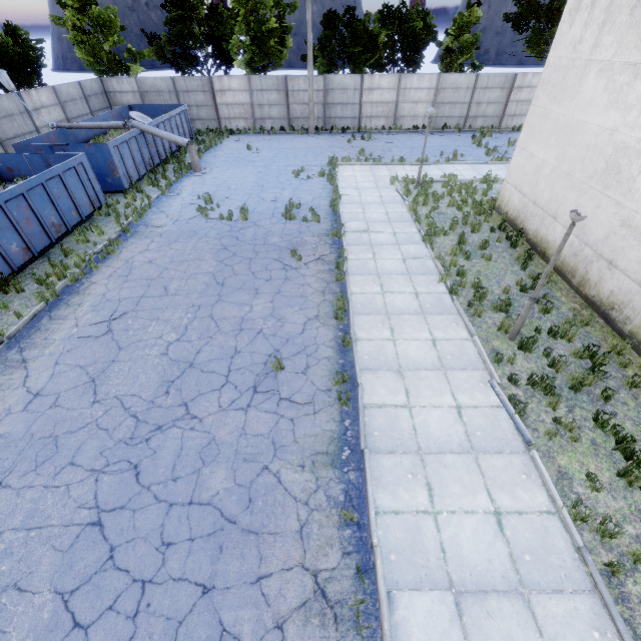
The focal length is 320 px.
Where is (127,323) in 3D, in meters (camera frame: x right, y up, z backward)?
(-5.31, -0.07, -8.83)

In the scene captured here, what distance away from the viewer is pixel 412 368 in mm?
7531

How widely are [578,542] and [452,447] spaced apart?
2.08 m

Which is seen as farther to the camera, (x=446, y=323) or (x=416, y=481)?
(x=446, y=323)

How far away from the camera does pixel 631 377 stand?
7.08m

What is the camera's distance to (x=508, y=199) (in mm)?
13188

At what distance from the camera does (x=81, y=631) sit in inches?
166

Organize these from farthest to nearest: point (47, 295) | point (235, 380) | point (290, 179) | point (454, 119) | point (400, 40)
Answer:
point (400, 40), point (454, 119), point (290, 179), point (47, 295), point (235, 380)

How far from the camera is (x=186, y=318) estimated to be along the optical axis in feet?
29.3

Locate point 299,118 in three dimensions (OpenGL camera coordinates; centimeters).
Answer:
(-169, 1657, -2631)

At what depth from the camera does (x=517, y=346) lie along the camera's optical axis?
26.3 ft

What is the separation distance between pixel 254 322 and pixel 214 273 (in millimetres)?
2954

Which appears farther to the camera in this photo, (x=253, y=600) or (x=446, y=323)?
(x=446, y=323)

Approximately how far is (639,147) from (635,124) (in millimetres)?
621

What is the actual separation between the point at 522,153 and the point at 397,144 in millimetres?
12786

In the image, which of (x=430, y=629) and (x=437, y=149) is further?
(x=437, y=149)

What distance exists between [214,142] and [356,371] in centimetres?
2275

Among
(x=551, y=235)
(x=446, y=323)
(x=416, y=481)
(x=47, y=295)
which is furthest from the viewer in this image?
(x=551, y=235)

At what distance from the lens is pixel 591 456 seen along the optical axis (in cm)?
592

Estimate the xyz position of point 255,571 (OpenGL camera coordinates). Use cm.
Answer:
(-94, -367, -468)

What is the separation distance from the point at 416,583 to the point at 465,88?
31.3m

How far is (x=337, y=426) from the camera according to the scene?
6426 mm

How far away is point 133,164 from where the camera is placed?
55.3 ft
